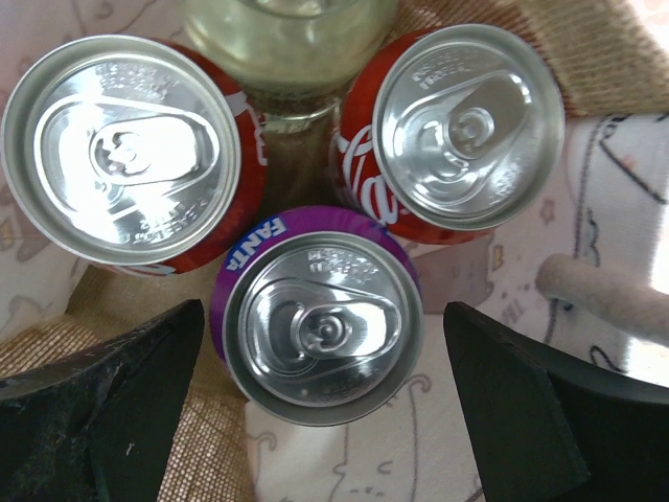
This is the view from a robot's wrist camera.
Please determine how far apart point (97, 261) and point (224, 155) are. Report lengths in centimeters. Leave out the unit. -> 4.1
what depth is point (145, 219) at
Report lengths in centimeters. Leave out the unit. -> 9.9
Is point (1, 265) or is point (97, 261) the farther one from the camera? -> point (1, 265)
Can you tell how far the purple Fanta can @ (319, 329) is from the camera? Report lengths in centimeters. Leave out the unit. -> 10.9
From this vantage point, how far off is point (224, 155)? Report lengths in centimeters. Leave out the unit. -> 10.0
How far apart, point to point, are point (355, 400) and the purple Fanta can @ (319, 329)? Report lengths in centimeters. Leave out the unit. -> 2.4
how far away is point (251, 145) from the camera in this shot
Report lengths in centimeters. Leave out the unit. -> 10.8
